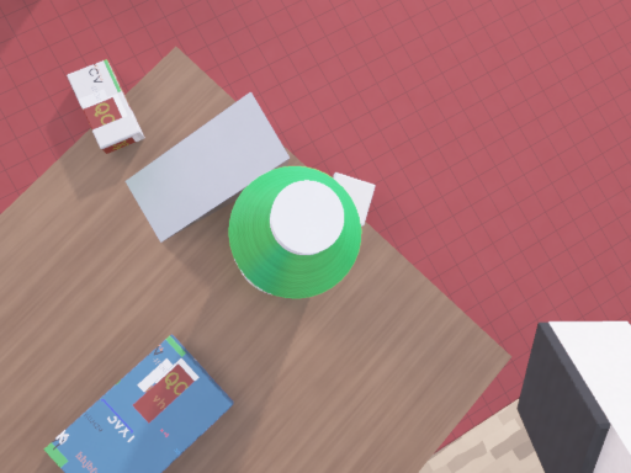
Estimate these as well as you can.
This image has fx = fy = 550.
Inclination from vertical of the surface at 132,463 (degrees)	90
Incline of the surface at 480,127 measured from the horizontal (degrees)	0
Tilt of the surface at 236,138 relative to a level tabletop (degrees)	25
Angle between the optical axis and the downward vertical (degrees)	9
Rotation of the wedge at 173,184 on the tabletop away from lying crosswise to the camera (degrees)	31
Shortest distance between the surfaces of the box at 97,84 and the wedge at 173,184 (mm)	21
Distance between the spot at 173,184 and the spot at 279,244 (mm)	182
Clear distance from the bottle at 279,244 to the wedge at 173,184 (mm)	15
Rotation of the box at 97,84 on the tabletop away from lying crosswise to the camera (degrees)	65
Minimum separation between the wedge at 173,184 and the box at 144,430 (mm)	68
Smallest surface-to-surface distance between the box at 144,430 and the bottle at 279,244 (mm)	66
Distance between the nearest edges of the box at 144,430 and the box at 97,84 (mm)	142
